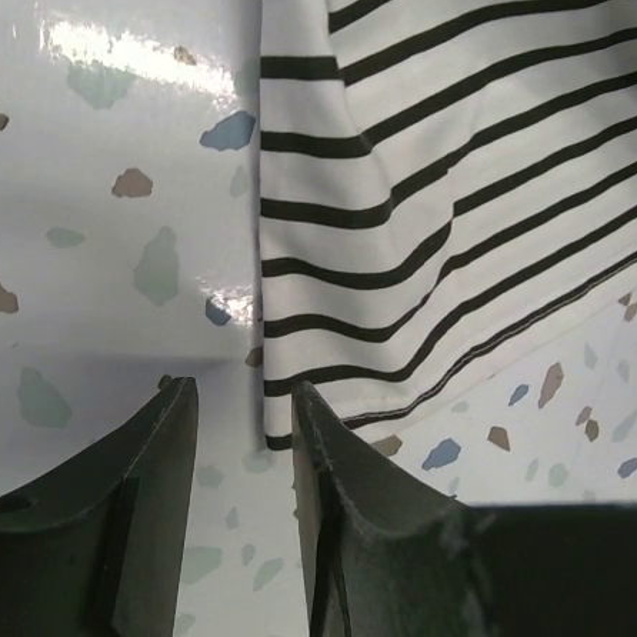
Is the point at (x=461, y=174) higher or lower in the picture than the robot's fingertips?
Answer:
higher
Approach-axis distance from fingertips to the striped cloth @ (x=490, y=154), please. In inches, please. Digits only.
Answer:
3.1
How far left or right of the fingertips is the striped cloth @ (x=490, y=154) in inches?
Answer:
3.2 to the right
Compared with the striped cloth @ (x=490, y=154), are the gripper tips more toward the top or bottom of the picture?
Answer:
bottom
